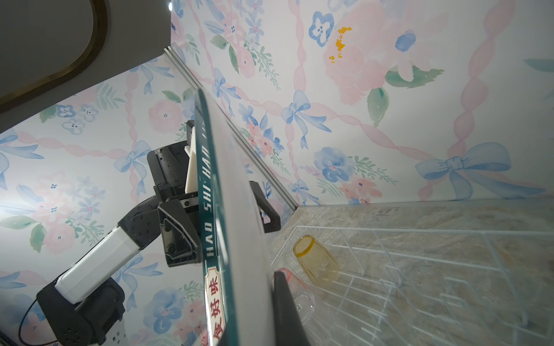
How far off is the spot at pixel column 297, row 111 from whoever took this picture? In centimeters, please. Digits only.
61.7

Please report the distance between the lens and the spot at pixel column 295, row 299. In centimeters, please. Digits only.
37.2

Depth estimate for the spot at pixel column 77, row 282, please. In centimeters, please. Digits only.
34.5

